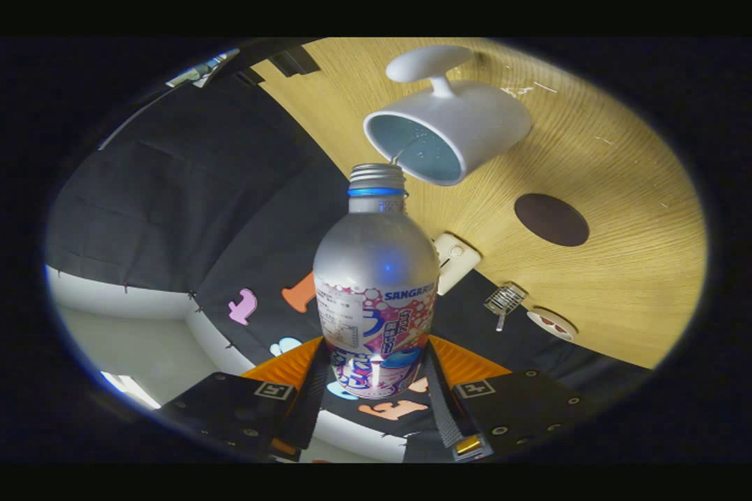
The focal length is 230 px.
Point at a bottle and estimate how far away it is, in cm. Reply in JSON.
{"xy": [377, 265], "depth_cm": 9.1}
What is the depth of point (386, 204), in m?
0.100
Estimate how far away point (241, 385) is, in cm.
7.0
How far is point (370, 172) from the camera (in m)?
0.096
